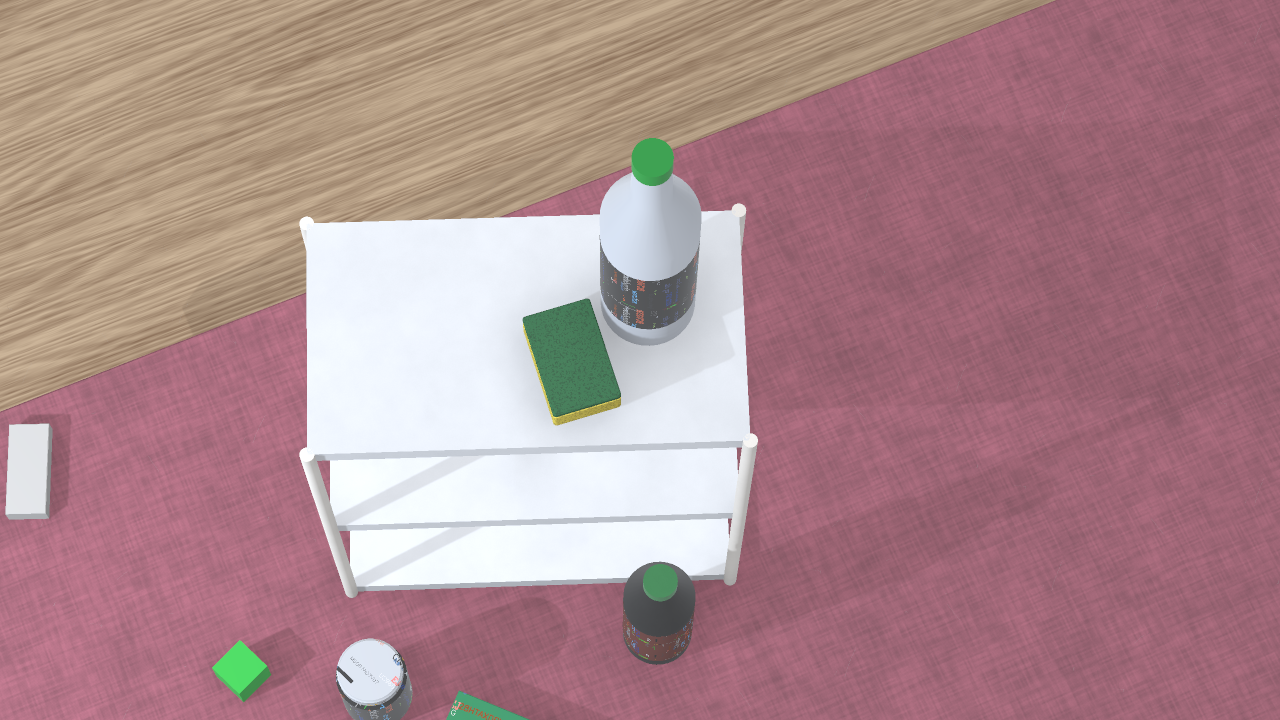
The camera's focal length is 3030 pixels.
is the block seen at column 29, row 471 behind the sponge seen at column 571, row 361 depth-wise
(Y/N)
Y

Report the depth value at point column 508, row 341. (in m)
Around 2.42 m.

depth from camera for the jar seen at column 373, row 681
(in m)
It's roughly 2.67 m from the lens.

